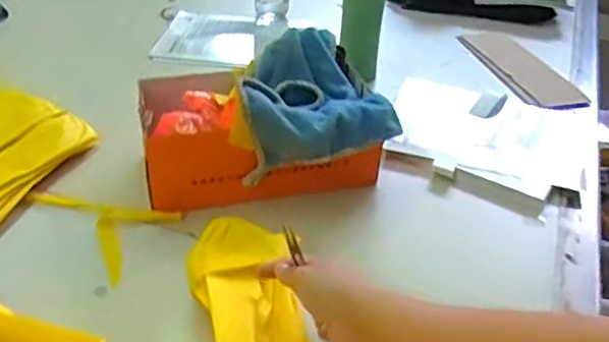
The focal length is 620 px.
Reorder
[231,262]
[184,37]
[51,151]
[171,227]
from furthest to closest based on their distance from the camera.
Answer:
[184,37], [51,151], [171,227], [231,262]

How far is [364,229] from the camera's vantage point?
83.8cm

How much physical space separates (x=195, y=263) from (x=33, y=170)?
0.31m

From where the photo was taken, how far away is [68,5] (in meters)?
1.50

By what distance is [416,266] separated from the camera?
2.701 feet

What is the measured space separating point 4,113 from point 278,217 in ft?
1.44

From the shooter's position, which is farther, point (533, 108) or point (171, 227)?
point (533, 108)

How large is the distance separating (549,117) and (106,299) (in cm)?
79.5

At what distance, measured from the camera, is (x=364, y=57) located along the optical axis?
45.32 inches

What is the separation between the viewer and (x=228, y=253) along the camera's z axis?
665 millimetres

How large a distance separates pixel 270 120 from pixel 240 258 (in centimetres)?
17.2

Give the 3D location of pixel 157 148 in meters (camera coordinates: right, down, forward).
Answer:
(-0.177, -0.027, 0.748)

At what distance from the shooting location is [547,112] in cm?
108.2

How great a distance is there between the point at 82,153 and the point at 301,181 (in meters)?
0.33

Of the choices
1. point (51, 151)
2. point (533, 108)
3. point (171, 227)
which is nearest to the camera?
point (171, 227)

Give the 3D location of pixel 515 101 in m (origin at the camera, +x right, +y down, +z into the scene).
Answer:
(0.369, -0.122, 1.088)

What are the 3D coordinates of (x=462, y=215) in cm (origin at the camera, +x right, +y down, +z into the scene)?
(21.2, 5.9, 83.7)

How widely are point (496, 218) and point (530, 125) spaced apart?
1.151 feet

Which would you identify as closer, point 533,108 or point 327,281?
point 327,281

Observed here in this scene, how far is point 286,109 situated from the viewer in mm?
759

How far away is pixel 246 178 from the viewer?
781 mm

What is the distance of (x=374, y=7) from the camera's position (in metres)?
1.04
